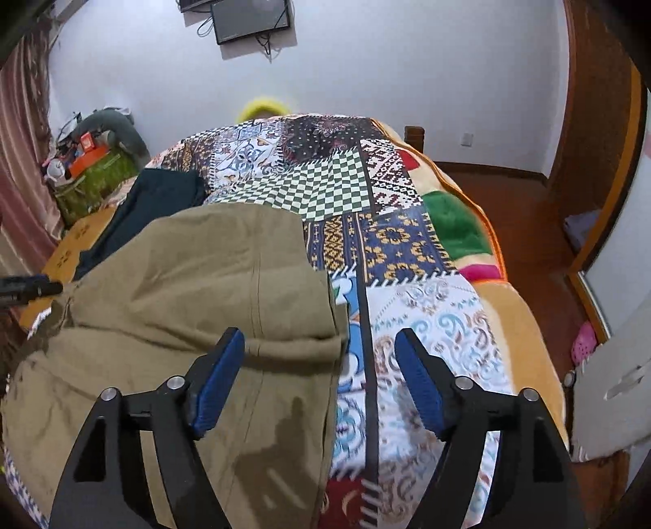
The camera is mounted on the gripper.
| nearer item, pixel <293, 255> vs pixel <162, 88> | pixel <293, 255> |
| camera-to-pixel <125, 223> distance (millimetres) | 404 |
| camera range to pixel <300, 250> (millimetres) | 326 |
